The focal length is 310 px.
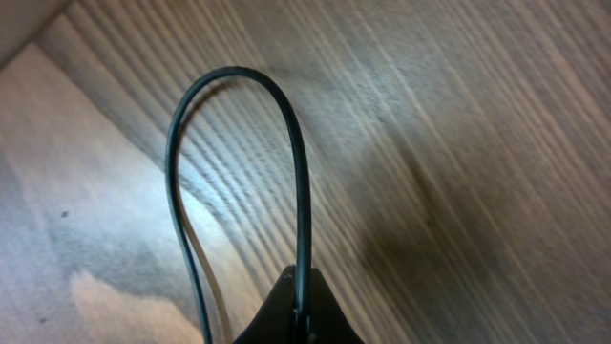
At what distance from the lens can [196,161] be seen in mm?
138

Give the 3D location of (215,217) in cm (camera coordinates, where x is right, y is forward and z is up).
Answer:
(-4.0, 13.7, -2.0)

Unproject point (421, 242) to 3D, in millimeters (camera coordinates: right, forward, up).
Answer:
(43, 116, -26)

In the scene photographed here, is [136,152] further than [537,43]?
Yes

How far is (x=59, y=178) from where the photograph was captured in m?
0.16

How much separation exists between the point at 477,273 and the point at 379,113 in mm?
69

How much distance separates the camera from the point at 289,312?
6.6 centimetres

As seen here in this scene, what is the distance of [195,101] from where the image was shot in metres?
0.14

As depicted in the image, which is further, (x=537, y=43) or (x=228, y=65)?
(x=228, y=65)

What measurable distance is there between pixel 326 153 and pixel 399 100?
3.4 cm

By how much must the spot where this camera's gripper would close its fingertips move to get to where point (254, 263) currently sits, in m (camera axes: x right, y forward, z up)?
(-0.021, 0.039, -0.005)

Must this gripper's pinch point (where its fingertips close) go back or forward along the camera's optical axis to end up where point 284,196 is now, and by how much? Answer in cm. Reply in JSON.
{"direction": "forward", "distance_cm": 3.3}

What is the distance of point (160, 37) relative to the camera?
13.8 cm

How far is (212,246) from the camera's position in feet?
0.46

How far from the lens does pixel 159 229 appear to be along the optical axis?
0.14 m

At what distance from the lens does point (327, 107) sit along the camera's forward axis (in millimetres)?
121

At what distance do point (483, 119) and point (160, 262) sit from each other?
0.492 feet

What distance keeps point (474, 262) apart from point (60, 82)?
0.673ft

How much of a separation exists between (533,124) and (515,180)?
20 millimetres

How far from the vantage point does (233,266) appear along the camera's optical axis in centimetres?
13.7

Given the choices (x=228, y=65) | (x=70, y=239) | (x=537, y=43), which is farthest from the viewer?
(x=70, y=239)

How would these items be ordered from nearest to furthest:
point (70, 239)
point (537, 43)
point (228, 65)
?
1. point (537, 43)
2. point (228, 65)
3. point (70, 239)

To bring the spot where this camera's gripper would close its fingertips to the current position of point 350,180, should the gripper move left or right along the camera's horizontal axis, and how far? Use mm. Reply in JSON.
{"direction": "right", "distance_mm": 18}

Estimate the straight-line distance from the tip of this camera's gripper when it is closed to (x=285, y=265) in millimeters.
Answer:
36

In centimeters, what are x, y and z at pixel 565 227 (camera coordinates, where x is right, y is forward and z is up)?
(8.8, 10.3, -1.9)

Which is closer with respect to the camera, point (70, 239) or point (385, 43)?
point (385, 43)
